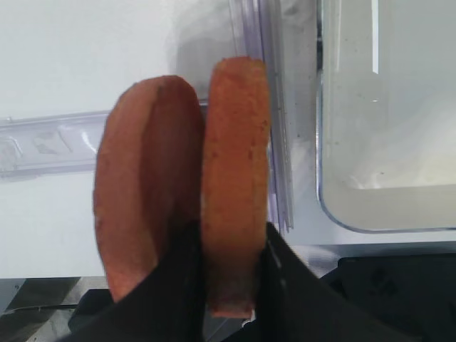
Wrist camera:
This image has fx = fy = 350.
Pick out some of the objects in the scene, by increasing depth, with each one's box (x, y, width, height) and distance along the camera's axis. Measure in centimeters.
1. clear plastic strip: [230, 0, 63, 232], 15.5 cm
2. clear plastic tray: [318, 0, 138, 232], 17.7 cm
3. clear plastic tray: [0, 0, 292, 231], 20.1 cm

